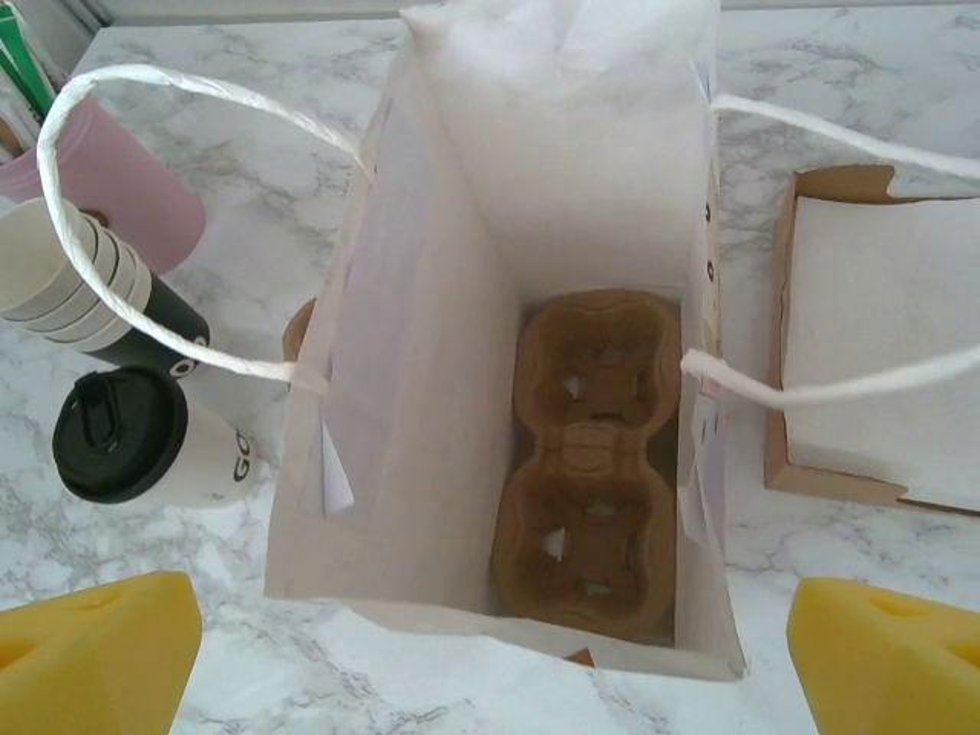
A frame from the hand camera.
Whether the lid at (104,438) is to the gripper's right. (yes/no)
no

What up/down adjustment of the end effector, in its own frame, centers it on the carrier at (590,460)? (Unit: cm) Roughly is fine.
down: 13 cm

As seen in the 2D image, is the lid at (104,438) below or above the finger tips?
above

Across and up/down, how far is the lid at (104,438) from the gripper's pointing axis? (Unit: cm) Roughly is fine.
left: 24 cm and down: 11 cm

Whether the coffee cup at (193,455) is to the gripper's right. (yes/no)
no

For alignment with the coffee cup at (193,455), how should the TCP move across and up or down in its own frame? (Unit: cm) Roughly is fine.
left: 19 cm and down: 14 cm

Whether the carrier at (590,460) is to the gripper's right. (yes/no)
yes

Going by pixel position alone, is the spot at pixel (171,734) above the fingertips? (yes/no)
no

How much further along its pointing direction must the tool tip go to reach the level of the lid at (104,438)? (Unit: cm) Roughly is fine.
24 cm

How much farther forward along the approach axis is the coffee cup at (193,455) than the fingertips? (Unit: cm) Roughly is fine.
26 cm

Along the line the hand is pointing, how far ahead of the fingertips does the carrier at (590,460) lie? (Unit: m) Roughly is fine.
0.24 m

